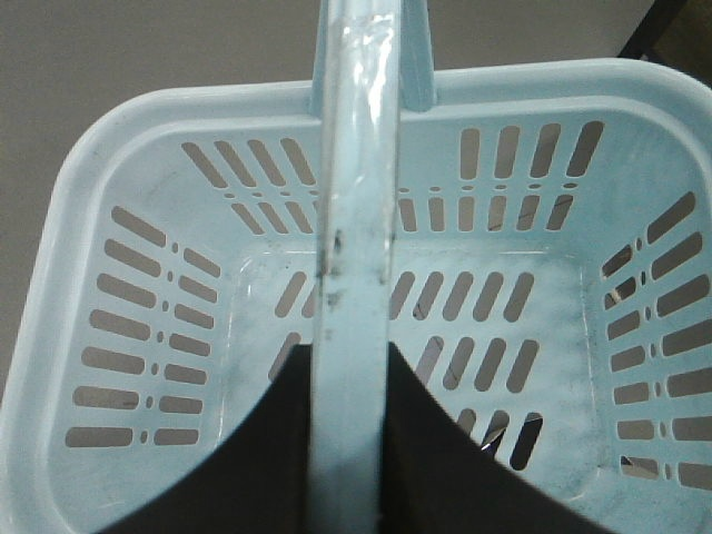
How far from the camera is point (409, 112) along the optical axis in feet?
0.736

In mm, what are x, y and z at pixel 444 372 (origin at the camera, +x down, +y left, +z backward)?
(75, -60, -324)

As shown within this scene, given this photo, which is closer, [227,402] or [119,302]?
[119,302]

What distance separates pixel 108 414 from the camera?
257 mm

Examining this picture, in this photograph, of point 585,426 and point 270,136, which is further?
point 585,426

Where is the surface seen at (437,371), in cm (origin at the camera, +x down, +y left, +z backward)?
(7.4, -5.6, -32.4)

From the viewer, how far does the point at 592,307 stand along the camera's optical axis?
0.319 metres

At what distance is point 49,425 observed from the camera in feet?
0.744

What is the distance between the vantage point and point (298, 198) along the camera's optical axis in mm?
311

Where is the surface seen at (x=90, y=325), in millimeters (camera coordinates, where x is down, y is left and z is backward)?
(36, 113, -248)

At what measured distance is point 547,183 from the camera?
0.917ft

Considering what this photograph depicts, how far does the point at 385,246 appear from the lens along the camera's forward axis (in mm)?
96

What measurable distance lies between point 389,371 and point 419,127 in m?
0.153

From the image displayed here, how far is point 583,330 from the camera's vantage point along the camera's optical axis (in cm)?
32.2

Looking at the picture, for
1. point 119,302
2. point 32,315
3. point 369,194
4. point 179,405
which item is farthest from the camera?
point 179,405

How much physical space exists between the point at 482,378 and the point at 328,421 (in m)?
0.250

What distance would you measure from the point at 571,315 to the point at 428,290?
0.084 metres

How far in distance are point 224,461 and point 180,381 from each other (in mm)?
256

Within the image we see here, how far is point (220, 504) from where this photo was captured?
6.4 centimetres

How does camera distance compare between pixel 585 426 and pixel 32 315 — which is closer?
pixel 32 315

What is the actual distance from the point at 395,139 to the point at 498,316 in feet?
0.826

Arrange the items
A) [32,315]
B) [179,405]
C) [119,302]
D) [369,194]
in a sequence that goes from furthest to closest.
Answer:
[179,405], [119,302], [32,315], [369,194]

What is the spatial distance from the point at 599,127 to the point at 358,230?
18.5 cm
